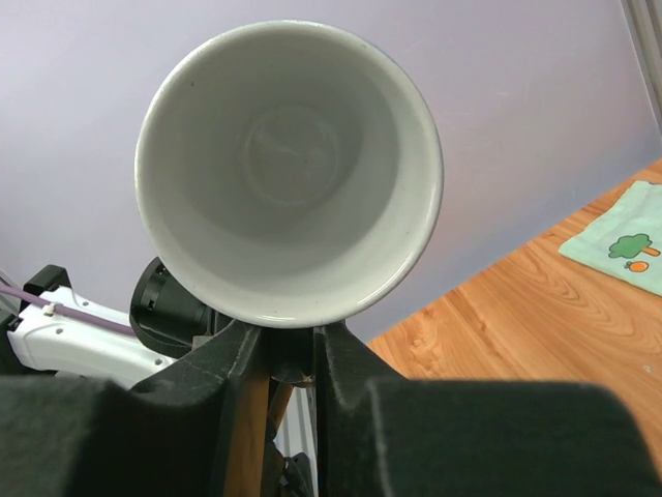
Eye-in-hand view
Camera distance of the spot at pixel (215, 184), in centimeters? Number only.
12.6
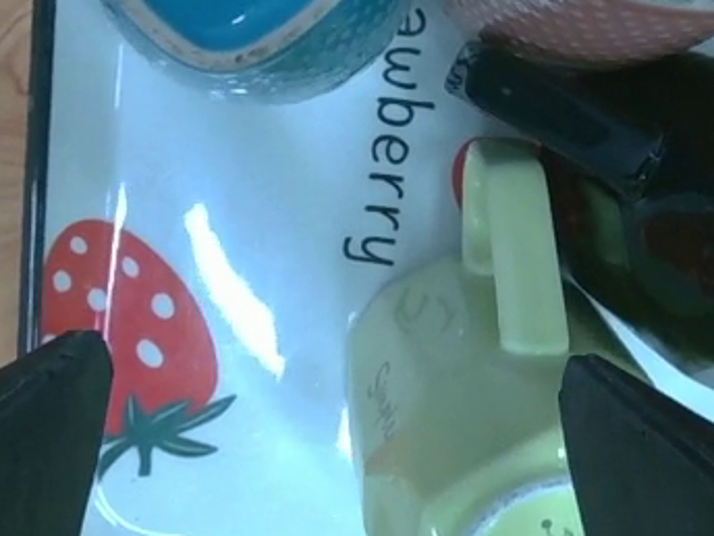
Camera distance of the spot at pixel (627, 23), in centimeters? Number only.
17.3
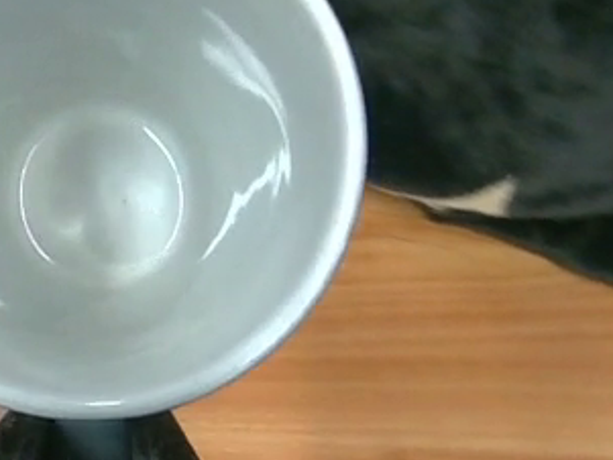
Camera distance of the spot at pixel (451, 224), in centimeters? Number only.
49.6
